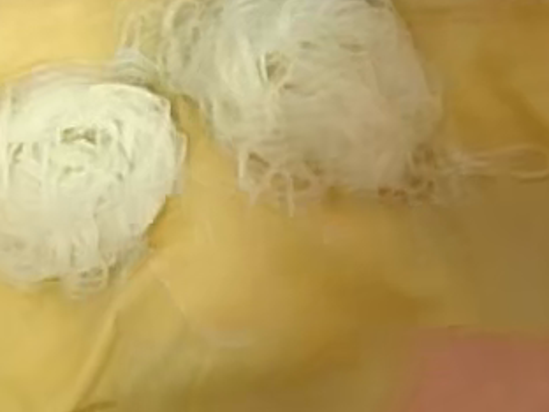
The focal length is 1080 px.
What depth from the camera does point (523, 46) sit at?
1.710ft

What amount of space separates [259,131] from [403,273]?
9.5 cm

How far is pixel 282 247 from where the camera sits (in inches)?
20.07

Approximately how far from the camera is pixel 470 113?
53.8 cm

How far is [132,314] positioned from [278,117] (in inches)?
4.63

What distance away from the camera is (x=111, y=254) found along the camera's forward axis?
1.687ft

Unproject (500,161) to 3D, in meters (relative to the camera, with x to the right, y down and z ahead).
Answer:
(0.110, -0.022, 0.542)

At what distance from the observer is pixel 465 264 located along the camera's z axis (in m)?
0.520

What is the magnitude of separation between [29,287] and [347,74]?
0.185 meters

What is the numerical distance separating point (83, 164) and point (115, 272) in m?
0.061

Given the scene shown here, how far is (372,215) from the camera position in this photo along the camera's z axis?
52.6 centimetres

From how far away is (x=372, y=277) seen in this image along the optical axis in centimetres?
51.2

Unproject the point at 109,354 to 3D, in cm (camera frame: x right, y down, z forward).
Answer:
(-7.9, 7.2, 52.1)

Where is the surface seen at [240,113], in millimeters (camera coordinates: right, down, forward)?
(-17, -45, 522)

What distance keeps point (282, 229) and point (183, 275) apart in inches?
2.02

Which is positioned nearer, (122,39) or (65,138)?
(65,138)

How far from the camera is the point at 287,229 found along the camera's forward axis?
514 mm

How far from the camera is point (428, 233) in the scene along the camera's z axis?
52.5cm

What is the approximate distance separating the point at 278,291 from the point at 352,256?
39mm
